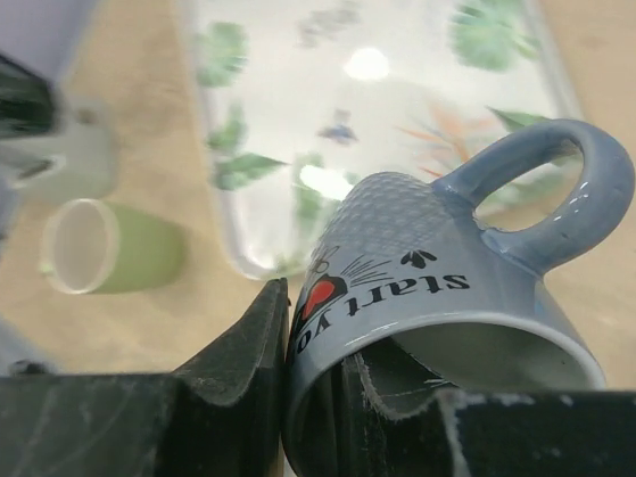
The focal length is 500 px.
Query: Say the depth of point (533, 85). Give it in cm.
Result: It's 37.3cm away.
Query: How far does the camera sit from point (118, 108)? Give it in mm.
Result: That's 552mm.
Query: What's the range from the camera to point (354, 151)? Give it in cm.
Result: Roughly 42.4cm from the viewpoint.
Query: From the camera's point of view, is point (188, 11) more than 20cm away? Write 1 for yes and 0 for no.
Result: 1
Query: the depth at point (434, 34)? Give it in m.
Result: About 0.406m.
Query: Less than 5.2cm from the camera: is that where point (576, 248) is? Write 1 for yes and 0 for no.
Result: 0
